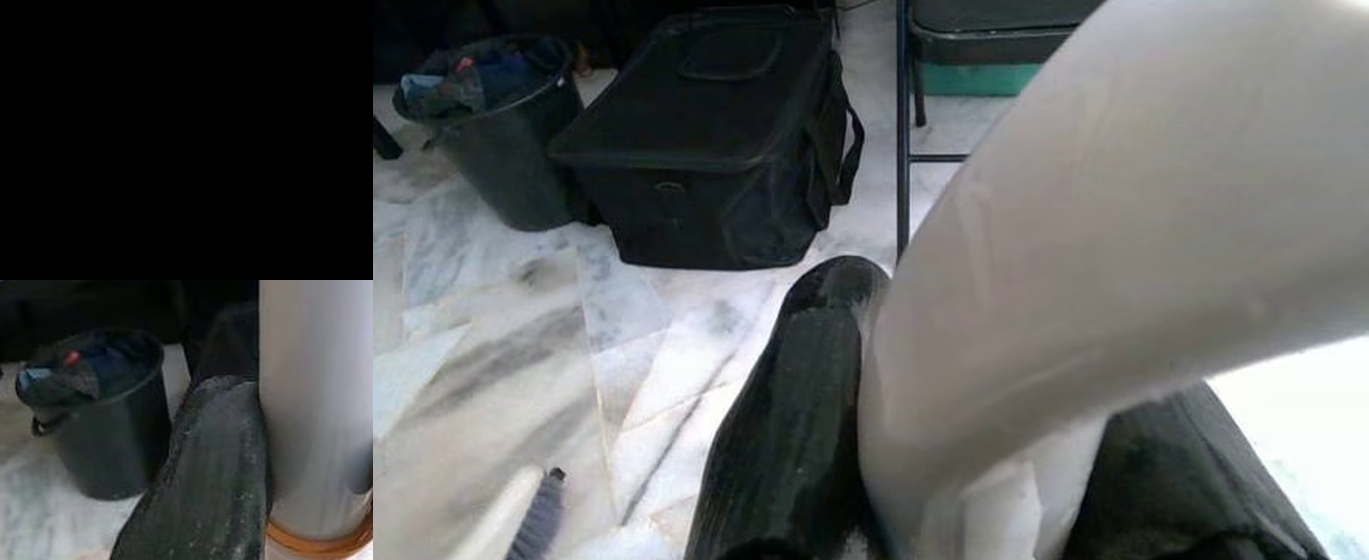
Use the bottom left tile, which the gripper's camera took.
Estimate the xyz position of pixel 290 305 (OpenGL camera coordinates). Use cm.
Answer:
(1.3, 1.4, -6.9)

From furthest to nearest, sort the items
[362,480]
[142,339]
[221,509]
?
1. [142,339]
2. [362,480]
3. [221,509]

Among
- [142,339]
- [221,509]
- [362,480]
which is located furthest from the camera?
[142,339]

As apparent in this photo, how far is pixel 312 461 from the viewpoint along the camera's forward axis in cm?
8.4

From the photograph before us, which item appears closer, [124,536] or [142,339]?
[124,536]

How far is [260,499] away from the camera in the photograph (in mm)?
71

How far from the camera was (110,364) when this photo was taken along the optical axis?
43.11 inches

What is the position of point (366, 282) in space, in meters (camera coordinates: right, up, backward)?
(0.020, 0.016, -0.063)

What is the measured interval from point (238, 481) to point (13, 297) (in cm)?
114.7

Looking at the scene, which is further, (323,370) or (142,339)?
(142,339)

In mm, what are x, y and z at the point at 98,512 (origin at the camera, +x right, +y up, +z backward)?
(-164, -174, -1163)

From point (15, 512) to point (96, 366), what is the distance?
1.151 ft

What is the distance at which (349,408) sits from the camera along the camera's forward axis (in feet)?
0.247

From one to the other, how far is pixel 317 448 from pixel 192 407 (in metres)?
0.020

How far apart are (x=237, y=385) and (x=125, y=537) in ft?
0.107

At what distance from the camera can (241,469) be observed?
0.242 feet

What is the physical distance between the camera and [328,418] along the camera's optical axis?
77 mm

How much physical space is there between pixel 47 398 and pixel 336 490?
100.0 cm

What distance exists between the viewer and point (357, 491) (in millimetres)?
89

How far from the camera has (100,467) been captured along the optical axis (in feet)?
3.673

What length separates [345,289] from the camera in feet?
0.209
